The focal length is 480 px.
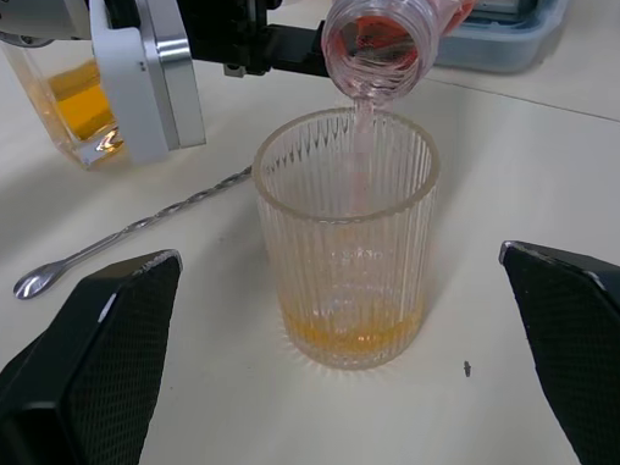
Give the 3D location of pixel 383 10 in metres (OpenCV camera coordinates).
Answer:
(0.026, -0.079, 0.169)

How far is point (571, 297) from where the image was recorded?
0.261 ft

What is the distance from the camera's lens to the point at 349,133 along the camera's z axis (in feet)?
0.653

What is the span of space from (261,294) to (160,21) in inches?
5.76

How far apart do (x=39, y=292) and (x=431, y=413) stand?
0.691ft

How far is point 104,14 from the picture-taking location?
0.139 metres

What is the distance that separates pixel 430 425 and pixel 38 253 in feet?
0.774

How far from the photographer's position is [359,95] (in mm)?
188

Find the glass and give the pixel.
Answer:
(347, 254)

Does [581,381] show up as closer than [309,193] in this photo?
Yes

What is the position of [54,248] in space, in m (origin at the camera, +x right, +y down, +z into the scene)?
(-0.154, 0.009, 0.283)

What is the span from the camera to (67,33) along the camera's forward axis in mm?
189

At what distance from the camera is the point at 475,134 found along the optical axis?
0.327m

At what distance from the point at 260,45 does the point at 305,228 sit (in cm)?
9.8

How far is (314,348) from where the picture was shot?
0.213 metres

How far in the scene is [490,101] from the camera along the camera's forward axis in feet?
1.160

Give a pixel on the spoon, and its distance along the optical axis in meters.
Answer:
(129, 232), 0.288 meters

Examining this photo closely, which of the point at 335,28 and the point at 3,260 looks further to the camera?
the point at 3,260
